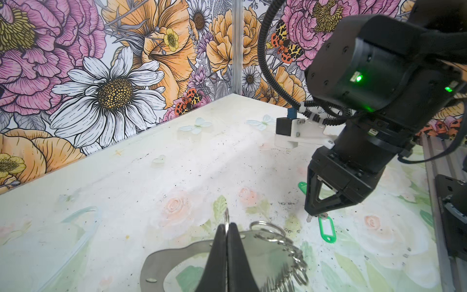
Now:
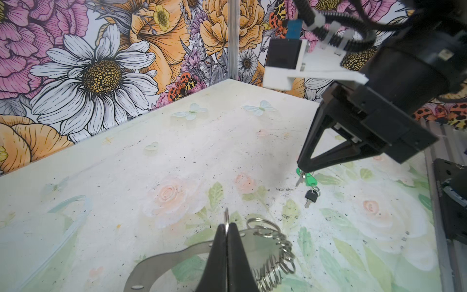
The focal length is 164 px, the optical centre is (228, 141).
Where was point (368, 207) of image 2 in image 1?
[369, 222]
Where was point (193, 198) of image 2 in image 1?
[198, 211]
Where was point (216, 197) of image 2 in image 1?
[221, 210]
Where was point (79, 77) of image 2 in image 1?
[95, 94]
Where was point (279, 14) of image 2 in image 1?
[281, 34]
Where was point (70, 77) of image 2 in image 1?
[86, 94]
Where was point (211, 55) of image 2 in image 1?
[216, 71]
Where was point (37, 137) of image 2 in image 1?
[53, 149]
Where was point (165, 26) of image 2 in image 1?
[174, 47]
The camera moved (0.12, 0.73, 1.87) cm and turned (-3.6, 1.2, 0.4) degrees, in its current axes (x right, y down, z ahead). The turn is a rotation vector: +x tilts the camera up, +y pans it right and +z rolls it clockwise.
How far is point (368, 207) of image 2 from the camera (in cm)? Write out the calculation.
Same point in image 1: (369, 222)
Lens distortion: small
With the camera's turn undone = (369, 222) rotated by (3.6, -1.2, -0.4) degrees = (360, 207)
Shift in x = 360 - 368 = -8 px, too small to triangulate
Estimated depth ≈ 28.9 cm
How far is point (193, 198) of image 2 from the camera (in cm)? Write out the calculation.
Same point in image 1: (198, 211)
Lens distortion: small
With the camera's turn undone = (198, 211) rotated by (3.6, -1.2, -0.4) degrees = (196, 200)
Shift in x = 196 - 193 = 3 px, too small to triangulate
Estimated depth ≈ 30.9 cm
